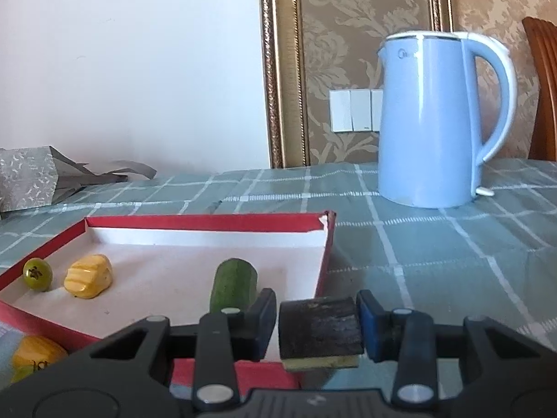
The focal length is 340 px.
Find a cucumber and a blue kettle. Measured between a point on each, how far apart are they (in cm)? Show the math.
Cucumber: pixel (235, 279), depth ≈ 23.7 cm
Blue kettle: pixel (431, 155), depth ≈ 41.6 cm
Gap across the image ≈ 23.9 cm
Depth gap = 41.6 - 23.7 = 17.9 cm
Distance = √(gap across the image² + depth gap²) = √(23.9² + 17.9²) = 29.9 cm
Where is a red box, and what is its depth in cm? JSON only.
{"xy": [292, 246], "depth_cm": 33.3}
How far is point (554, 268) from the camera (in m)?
0.264
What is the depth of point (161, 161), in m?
0.812
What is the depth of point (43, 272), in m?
0.258
